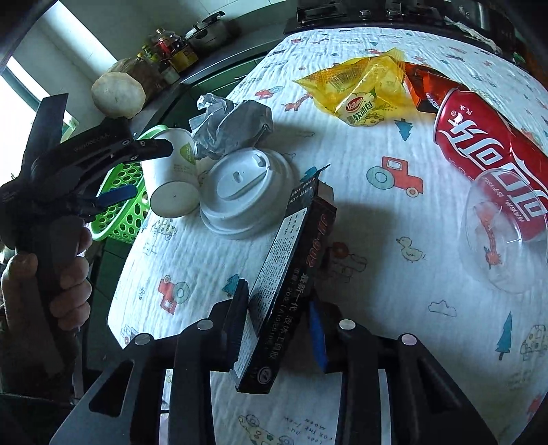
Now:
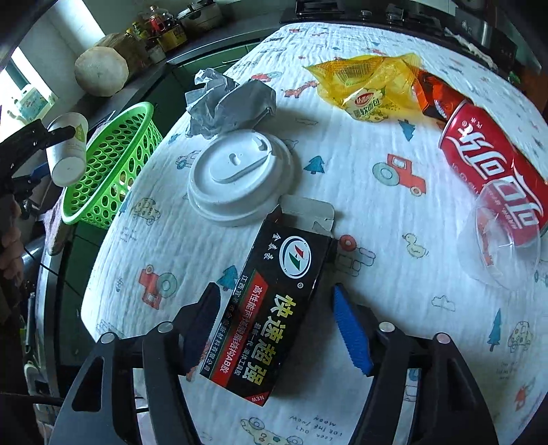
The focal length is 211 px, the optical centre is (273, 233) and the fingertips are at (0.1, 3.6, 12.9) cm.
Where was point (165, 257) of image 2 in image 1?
[180, 269]
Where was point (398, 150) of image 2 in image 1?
[393, 151]
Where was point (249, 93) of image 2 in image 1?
[245, 114]
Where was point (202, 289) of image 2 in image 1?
[210, 295]
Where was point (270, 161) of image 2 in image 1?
[268, 176]
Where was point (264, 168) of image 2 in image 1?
[263, 183]
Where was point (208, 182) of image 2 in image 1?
[215, 200]
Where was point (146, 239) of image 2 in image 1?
[164, 253]
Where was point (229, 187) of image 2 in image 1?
[233, 203]
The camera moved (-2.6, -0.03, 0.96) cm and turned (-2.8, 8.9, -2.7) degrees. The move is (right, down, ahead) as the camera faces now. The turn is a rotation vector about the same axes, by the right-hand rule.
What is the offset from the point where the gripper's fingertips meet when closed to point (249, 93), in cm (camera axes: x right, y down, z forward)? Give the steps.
Match in image 1: (245, 114)
Lens distortion: noticeable, but triangulation still works here
Corrected for the turn = (245, 114) rotated by (2.8, -8.9, 2.7) degrees = (216, 94)
Parallax in x = 216 - 249 = -33 px
Pixels from centre = 216 - 273 = -57 px
Depth = (focal length * move right - pixels from centre * move ahead) / parallax = (211 * (-2.6) - (-57) * 0.96) / (-33) = (-548.6 - (-54.72)) / (-33) = -493.88 / (-33) = 15.0 cm
Right of the camera ≈ -2.0 cm
Down from the camera ≈ -11.8 cm
Offset = (right, down, depth) - fingertips = (-2.0, -11.8, 15.0) - (0.1, 3.6, 12.9) = (-2.1, -15.4, 2.1) cm
Between the fingers? no
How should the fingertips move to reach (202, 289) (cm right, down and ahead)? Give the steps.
Match in image 1: (210, 295)
Lens distortion: small
Corrected for the turn = (210, 295) rotated by (2.8, -8.9, 2.7) degrees = (171, 283)
Parallax in x = 171 - 202 = -31 px
Pixels from centre = 171 - 273 = -102 px
Depth = (focal length * move right - pixels from centre * move ahead) / parallax = (211 * (-2.6) - (-102) * 0.96) / (-31) = (-548.6 - (-97.92)) / (-31) = -450.68 / (-31) = 14.5 cm
Right of the camera ≈ -5.2 cm
Down from the camera ≈ 4.1 cm
Offset = (right, down, depth) - fingertips = (-5.2, 4.1, 14.5) - (0.1, 3.6, 12.9) = (-5.3, 0.5, 1.6) cm
Between the fingers? no
